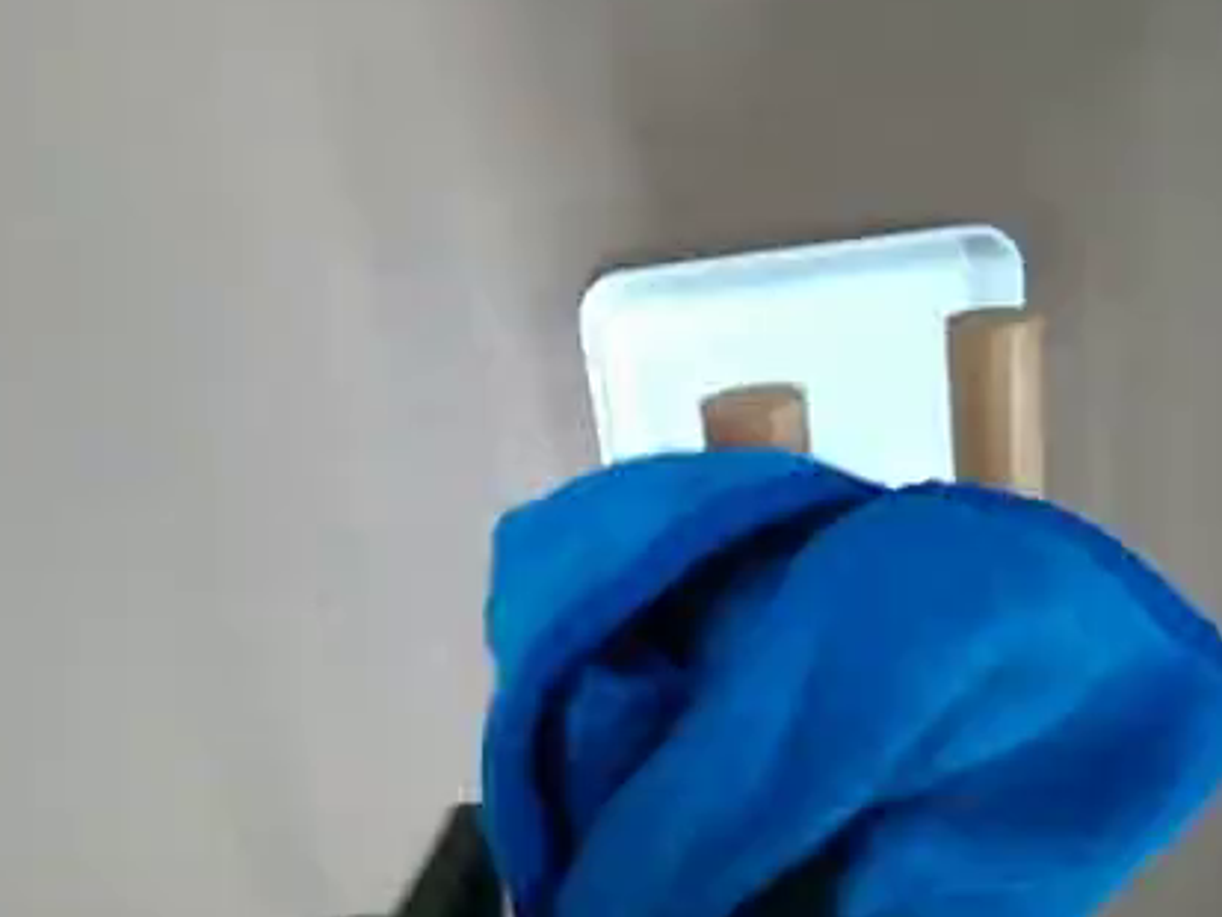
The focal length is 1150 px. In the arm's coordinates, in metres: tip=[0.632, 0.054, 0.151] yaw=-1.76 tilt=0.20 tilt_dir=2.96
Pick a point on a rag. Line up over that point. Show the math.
Rag: pixel (829, 788)
Where the gripper would land: (639, 864)
Error right in the image ≈ 0.024 m
Error up in the image ≈ 0.025 m
Image right, in the arm's axes = (cos(yaw), sin(yaw)) = (cos(-1.76), sin(-1.76)) = (-0.188, -0.982)
Image up, in the arm's axes = (-sin(yaw), cos(yaw)) = (0.982, -0.188)
Move = error right * image right + error up * image up = 0.024 * (-0.188, -0.982) + 0.025 * (0.982, -0.188) = (0.020, -0.028) m
Goal = tip + move = (0.632, 0.054) + (0.020, -0.028) = (0.652, 0.026) m
Length of the move = sqrt(0.020^2 + (-0.028)^2) = 0.034 m
Lined up to begin with (within 0.02 m)? 0.034 >= 0.02, so no
